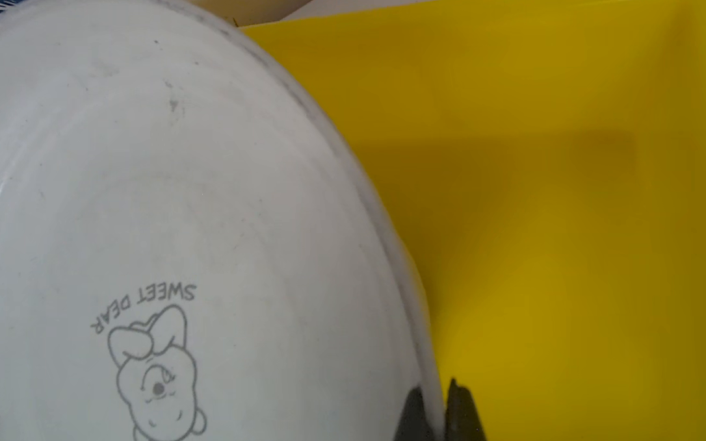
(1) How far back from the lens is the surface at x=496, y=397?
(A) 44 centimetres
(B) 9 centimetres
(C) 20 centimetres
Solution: (C)
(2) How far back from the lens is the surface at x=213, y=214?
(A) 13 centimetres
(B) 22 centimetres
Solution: (A)
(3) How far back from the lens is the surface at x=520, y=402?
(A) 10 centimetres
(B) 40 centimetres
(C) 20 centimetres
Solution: (C)
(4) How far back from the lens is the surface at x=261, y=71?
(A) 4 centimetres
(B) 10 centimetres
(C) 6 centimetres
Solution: (B)
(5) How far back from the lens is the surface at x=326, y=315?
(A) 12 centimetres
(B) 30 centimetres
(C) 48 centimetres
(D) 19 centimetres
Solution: (A)
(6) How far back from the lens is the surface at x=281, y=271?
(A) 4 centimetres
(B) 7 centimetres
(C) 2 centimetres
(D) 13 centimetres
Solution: (D)
